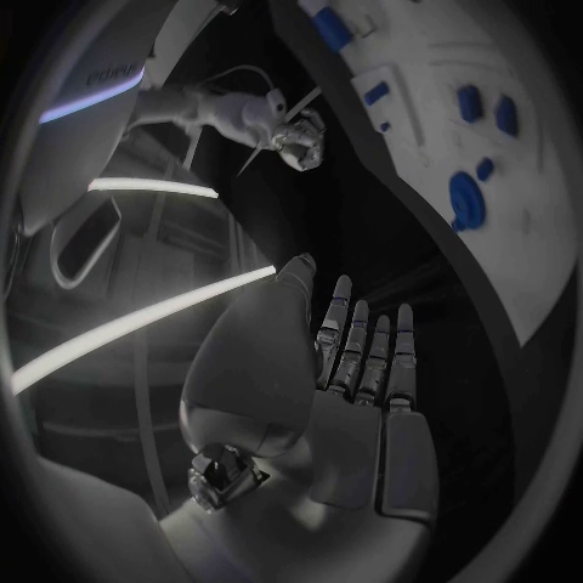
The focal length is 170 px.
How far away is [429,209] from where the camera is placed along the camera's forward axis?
247 millimetres
